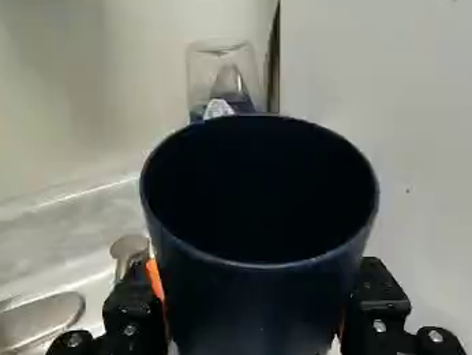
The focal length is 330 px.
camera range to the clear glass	372 mm
